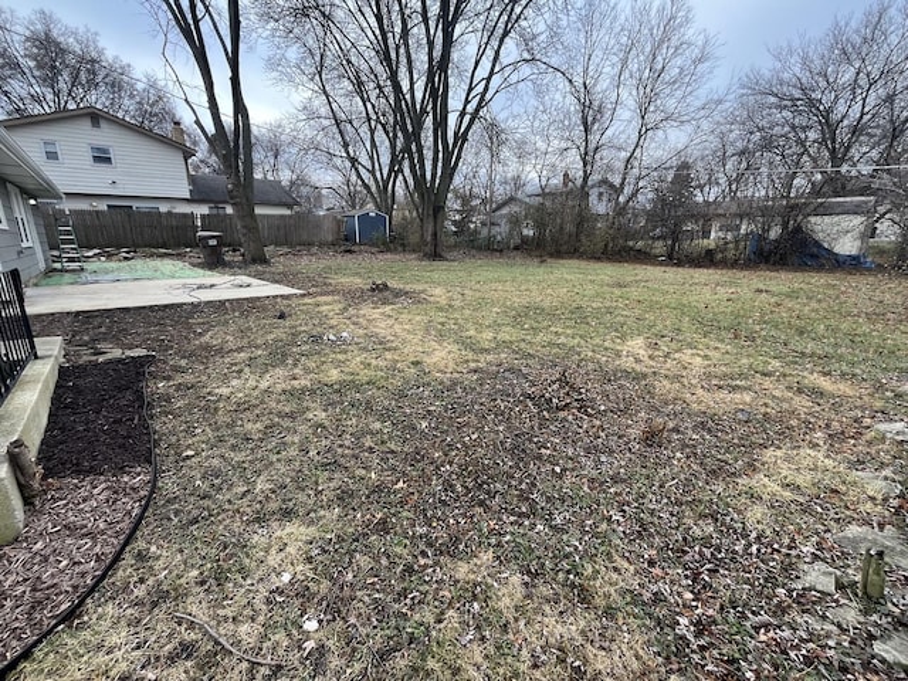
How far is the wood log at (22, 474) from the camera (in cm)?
183.9
